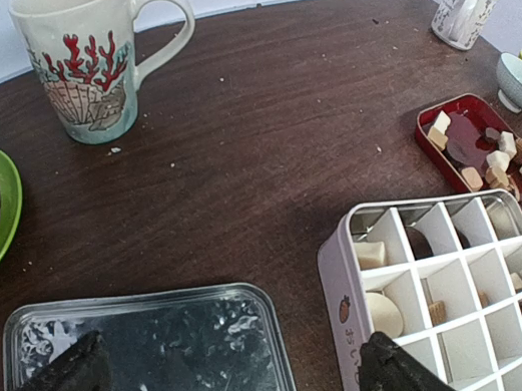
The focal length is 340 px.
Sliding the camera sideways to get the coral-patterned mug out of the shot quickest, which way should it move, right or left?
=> Right
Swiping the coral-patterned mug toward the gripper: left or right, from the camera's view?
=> Right
